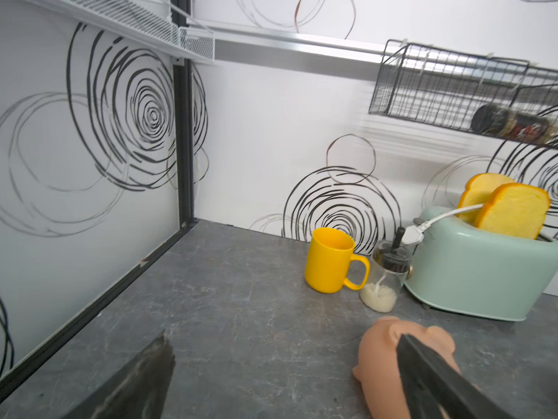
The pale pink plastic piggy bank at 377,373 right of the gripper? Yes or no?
Yes
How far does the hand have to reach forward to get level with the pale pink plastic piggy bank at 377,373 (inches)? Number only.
3.4
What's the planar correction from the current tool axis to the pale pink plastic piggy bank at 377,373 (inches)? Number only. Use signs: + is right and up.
3.9, -6.4
